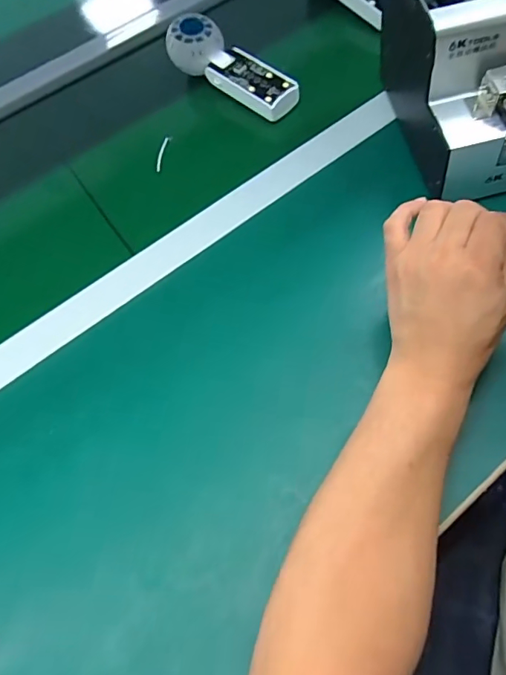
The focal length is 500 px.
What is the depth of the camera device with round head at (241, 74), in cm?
57.3
